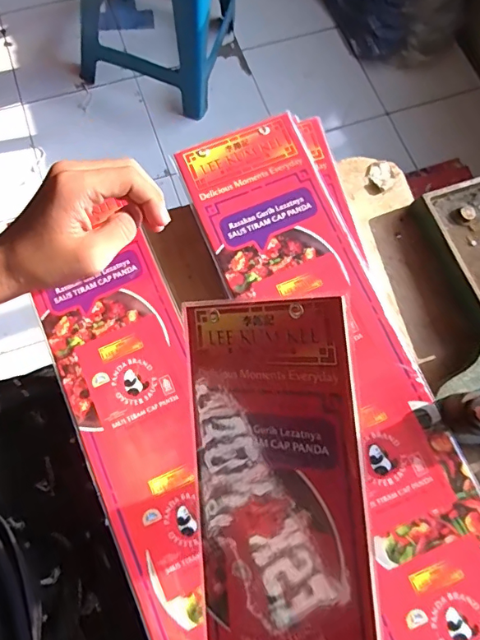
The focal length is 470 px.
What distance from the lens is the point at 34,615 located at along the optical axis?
0.397m

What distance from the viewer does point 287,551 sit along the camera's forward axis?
11.69 inches

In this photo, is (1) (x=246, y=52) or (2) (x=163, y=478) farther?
(1) (x=246, y=52)

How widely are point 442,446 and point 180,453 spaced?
0.644 ft

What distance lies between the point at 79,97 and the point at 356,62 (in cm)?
83.3

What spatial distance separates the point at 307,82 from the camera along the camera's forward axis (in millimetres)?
1355

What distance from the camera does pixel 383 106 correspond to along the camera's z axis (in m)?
1.353

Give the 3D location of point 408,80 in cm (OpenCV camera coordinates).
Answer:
(48.9, -70.6, 135.8)

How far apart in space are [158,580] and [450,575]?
0.677ft

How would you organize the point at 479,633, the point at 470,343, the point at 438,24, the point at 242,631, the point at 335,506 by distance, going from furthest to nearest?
the point at 438,24, the point at 470,343, the point at 479,633, the point at 242,631, the point at 335,506

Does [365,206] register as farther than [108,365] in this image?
Yes

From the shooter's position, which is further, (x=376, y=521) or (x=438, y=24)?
(x=438, y=24)

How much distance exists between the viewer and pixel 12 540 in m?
0.398

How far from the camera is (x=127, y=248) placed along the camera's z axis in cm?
40.1

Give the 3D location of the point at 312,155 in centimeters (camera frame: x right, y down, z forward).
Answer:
(6.3, -14.6, 40.7)

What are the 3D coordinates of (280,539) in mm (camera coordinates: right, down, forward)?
(21, 123, 298)

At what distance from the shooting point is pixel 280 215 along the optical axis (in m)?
0.397

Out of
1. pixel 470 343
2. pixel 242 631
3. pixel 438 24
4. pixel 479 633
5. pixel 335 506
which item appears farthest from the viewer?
pixel 438 24

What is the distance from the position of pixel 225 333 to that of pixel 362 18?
4.422ft

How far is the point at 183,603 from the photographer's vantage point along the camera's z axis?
379 millimetres

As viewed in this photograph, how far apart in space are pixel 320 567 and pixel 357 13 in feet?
4.723

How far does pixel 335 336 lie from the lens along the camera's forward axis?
0.892 ft

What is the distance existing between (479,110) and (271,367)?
54.65 inches
